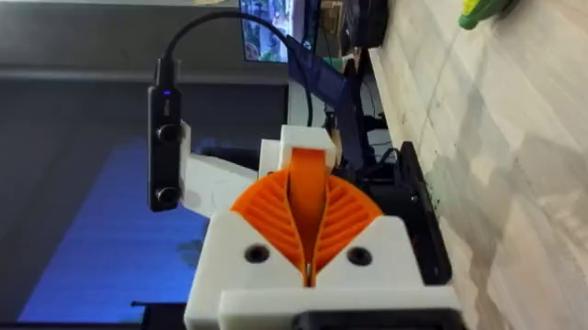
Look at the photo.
How far back from the lens is pixel (268, 117)? Pixel (268, 117) lies at roughly 3.41 metres from the camera.
Which is the more distant of pixel (28, 138) and pixel (237, 70)? Of pixel (28, 138) and pixel (237, 70), the one farther from the camera is pixel (237, 70).
How far are pixel (268, 117) and pixel (5, 38) from each other? Pixel (5, 38) lies at a distance from pixel (268, 117) of about 2.51 metres.
From where this photo was taken, how far away is pixel (225, 110)? The estimated depth of pixel (225, 110) from the camera is 3.42 metres.
